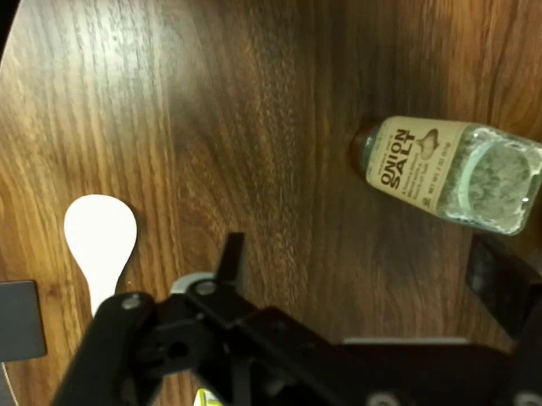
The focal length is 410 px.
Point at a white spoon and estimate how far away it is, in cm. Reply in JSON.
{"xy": [100, 242], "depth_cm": 23.5}
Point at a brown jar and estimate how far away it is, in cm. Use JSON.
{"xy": [450, 175], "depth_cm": 17.1}
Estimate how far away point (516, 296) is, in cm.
12.9
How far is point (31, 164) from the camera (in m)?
0.225
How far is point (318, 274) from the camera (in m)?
0.285
